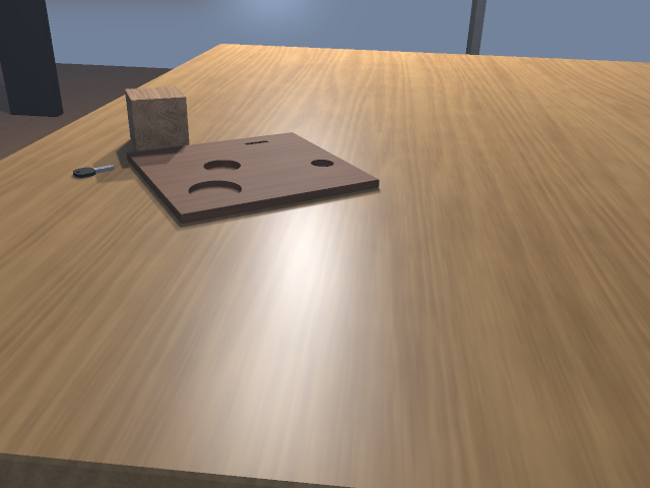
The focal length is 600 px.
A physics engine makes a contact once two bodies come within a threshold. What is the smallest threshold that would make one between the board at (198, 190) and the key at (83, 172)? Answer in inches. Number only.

0.7

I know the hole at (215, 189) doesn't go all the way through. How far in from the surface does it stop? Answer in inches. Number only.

0.2

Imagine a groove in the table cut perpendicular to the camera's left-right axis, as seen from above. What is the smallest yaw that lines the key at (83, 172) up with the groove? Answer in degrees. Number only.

48

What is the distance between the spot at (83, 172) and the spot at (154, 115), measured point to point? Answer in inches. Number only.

4.2

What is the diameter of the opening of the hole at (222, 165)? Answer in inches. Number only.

1.5

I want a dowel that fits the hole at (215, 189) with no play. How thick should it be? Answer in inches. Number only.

1.9

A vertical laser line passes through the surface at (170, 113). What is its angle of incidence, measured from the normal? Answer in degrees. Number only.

90

